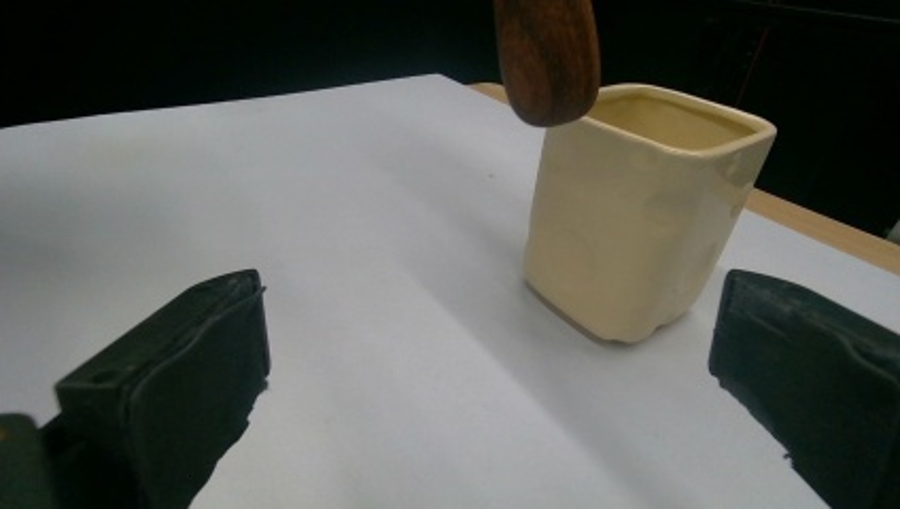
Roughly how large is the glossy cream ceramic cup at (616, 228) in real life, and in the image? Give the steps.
Physical size ≈ 13.1 cm
Endpoints: (573, 320), (680, 94)
Apparent size = sqrt((680 - 573)^2 + (320 - 94)^2) = 250 px
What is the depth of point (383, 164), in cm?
40.8
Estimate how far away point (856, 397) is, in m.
0.063
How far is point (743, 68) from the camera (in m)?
1.699
